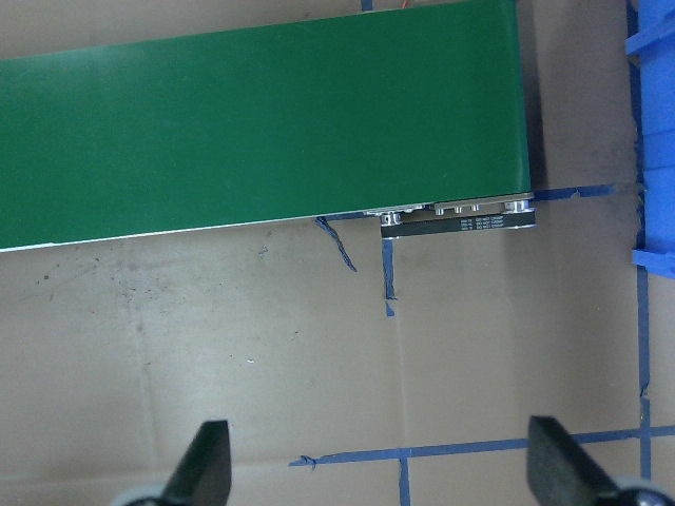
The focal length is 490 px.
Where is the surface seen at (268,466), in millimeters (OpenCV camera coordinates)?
(-71, 213, 488)

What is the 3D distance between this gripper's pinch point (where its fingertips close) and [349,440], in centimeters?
34.7

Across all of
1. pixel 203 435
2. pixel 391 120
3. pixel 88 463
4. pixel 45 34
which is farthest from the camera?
pixel 88 463

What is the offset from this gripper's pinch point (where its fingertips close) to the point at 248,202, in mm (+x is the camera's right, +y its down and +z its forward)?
(-84, -97, 229)

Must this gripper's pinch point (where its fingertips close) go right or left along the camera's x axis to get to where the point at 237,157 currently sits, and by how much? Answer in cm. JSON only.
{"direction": "left", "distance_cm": 9.2}

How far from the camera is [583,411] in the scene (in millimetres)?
476

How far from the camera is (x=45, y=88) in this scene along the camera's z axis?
0.39m

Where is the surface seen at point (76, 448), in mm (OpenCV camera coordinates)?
(-264, 196, 490)

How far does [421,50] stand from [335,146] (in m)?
0.10

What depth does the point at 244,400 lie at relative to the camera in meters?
0.48

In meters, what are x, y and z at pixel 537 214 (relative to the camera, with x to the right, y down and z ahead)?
(0.184, -0.036, 0.458)

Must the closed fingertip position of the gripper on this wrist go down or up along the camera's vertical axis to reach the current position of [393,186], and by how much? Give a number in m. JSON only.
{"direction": "up", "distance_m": 0.110}

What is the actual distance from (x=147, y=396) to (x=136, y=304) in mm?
93

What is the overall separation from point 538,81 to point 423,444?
1.181 feet

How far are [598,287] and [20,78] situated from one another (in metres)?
0.53

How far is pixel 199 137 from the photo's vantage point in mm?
387

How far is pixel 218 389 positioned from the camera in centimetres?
48.1

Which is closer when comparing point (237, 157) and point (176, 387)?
point (237, 157)

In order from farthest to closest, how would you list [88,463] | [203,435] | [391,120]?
[88,463] > [391,120] > [203,435]

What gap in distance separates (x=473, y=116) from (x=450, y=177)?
5.0 cm

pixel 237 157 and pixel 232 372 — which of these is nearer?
pixel 237 157

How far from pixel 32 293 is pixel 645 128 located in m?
0.59

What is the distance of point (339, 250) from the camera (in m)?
0.47

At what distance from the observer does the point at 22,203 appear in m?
0.39

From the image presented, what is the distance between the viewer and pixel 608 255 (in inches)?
18.12

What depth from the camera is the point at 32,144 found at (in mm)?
389

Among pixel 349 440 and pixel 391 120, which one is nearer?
pixel 391 120
